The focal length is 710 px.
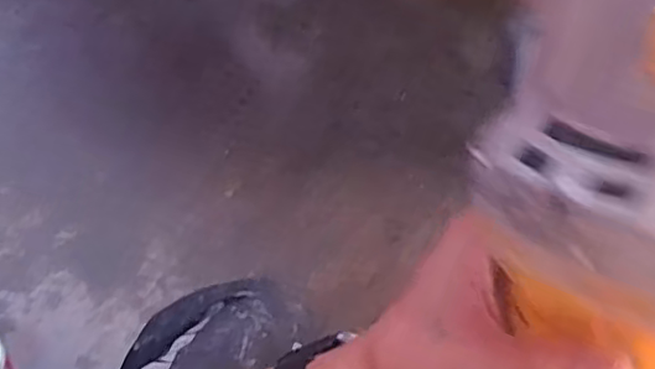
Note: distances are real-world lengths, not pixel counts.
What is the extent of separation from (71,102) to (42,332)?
0.417m

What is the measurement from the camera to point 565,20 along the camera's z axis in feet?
0.756

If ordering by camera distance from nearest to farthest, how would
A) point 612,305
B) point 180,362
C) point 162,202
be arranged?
point 612,305
point 180,362
point 162,202

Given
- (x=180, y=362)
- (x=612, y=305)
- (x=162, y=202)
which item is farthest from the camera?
(x=162, y=202)

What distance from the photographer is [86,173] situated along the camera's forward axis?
1.118 m

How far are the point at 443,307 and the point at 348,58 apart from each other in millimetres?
1035

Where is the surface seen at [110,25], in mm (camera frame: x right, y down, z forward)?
(-390, -285, 1265)

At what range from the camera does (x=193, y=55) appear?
126.1 cm

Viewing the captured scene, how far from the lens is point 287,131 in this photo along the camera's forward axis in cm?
120.8

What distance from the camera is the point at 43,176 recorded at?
3.610 ft

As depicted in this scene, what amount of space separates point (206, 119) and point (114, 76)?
0.185m

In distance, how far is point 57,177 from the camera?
3.630 feet

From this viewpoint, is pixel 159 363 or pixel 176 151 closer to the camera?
pixel 159 363

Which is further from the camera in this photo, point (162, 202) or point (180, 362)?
point (162, 202)

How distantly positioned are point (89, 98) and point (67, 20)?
6.72 inches

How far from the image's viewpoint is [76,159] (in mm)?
1132

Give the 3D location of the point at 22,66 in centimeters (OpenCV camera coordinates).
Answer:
(-52.3, -20.3, 119.2)

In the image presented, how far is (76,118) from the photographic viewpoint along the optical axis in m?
1.168

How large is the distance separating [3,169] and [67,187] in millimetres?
104

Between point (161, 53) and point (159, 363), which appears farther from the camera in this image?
point (161, 53)

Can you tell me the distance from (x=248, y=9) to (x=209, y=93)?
20.6cm

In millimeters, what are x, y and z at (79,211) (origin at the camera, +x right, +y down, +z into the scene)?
(-388, 41, 1081)

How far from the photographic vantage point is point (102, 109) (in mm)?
1187
